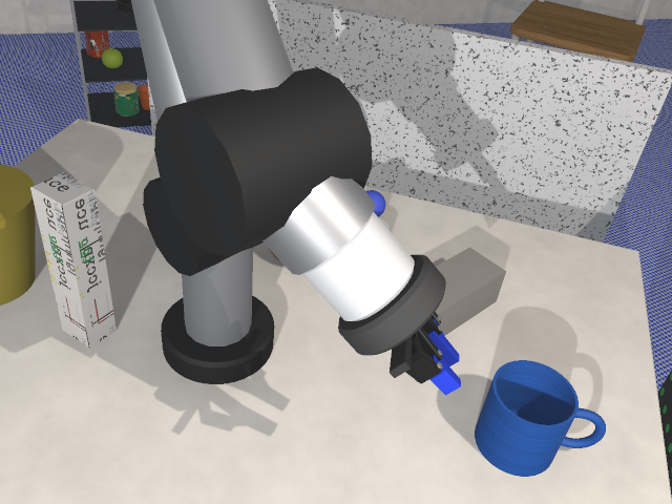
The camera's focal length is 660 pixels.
The depth at the box at (x=76, y=257) is 66.6 cm.
The additional distance from the camera to the surface at (x=288, y=50), beyond the mug at (x=534, y=404), is 53.3 cm.
Out of the surface at (x=259, y=290) and the surface at (x=280, y=213), the one further from the camera is the surface at (x=259, y=290).
The camera sees the surface at (x=407, y=362) at a depth of 41.3 cm.
Going straight from the surface at (x=407, y=362) to the box at (x=76, y=257) covers 40.2 cm.
